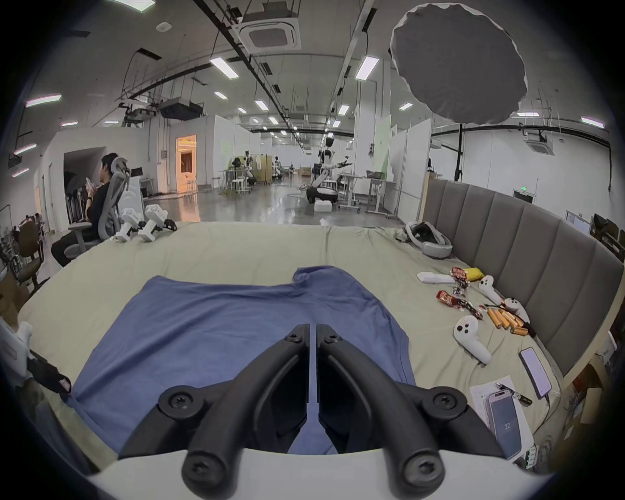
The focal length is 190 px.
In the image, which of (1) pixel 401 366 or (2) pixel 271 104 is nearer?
(1) pixel 401 366

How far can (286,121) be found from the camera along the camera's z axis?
20.317ft

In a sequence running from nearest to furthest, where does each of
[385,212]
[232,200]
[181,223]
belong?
[181,223] → [385,212] → [232,200]

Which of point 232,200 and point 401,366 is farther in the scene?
point 232,200

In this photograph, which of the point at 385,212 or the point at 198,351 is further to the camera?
the point at 385,212

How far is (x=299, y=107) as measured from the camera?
19.847 ft

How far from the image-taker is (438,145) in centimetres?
644.2

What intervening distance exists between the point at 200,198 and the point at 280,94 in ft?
16.988

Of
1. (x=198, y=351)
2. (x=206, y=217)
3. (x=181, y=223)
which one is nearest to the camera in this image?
(x=198, y=351)

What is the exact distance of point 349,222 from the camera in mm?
3012

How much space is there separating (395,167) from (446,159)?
558.0cm

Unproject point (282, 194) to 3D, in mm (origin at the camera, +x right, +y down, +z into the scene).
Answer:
(-856, -1593, 5075)

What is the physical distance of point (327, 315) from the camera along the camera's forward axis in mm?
402

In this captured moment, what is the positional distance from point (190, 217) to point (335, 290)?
12.006 feet

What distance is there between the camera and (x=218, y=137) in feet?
18.148

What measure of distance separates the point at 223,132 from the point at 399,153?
6342 millimetres

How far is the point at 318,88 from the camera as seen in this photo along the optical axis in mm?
5229

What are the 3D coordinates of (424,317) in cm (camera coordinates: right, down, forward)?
(28.2, 16.8, 39.3)

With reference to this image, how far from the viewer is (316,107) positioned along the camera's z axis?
6.042 meters

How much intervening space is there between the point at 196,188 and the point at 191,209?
3.122 metres

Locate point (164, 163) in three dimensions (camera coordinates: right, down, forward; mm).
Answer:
(-5721, -3352, 5144)

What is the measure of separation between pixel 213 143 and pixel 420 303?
7.518 m

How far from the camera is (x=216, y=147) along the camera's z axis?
560.5 centimetres
